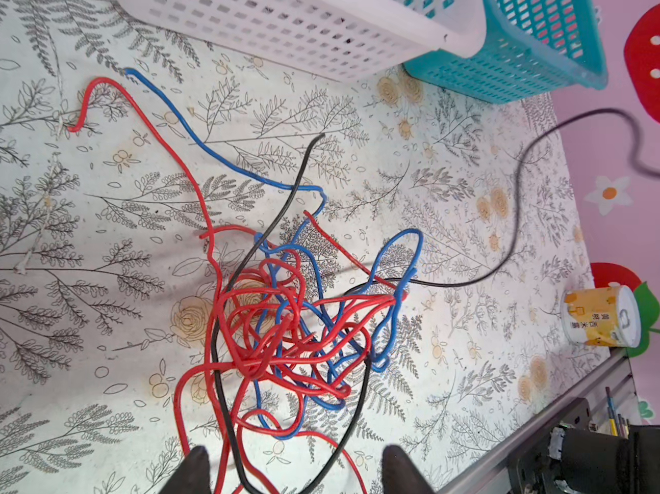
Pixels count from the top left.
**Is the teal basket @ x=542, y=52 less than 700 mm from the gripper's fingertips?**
Yes

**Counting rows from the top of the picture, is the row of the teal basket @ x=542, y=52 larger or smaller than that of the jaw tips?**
Smaller

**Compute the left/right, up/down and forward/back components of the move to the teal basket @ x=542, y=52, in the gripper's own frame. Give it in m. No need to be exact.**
Right 0.22 m, up 0.11 m, forward 0.28 m

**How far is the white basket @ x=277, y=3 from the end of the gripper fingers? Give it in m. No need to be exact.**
0.21 m

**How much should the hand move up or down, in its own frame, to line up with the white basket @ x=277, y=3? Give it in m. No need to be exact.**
Up 0.13 m

